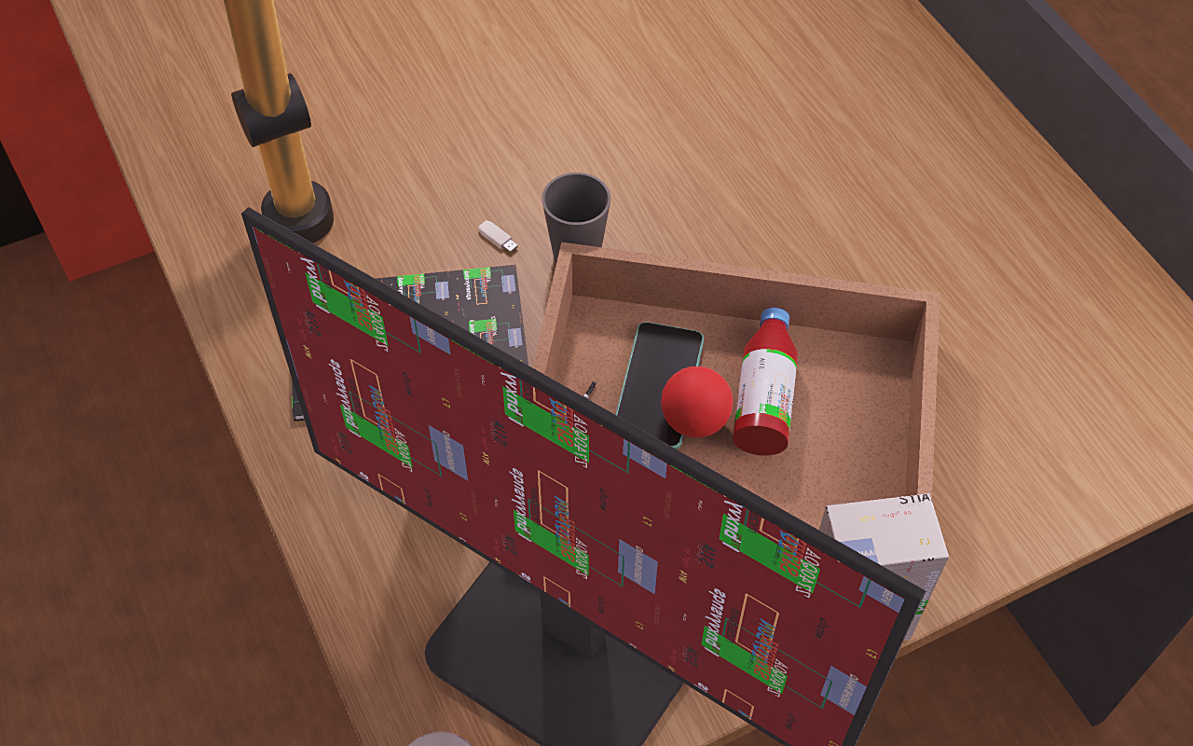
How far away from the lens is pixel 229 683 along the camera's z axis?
2.174m

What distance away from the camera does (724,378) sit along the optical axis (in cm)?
150.8

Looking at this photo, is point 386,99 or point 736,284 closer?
point 736,284

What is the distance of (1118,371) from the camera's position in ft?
4.984

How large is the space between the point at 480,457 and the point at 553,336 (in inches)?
14.12

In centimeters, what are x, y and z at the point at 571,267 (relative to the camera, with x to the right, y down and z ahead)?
(-2.6, -11.3, 152.5)

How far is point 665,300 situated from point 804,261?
17.3 centimetres

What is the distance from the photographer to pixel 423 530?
1.408 meters

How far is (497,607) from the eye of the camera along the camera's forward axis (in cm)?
135.1

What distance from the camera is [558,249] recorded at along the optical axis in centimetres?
155.2

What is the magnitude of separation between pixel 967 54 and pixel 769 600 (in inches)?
40.48

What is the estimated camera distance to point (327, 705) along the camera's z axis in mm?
2156

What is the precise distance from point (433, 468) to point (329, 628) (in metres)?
0.262

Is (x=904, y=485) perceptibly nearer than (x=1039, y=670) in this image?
Yes

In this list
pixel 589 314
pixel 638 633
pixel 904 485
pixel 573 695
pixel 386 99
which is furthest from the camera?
pixel 386 99

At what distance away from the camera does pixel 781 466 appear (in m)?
1.448

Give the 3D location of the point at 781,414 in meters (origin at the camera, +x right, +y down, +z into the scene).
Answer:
(0.185, 0.041, 1.423)
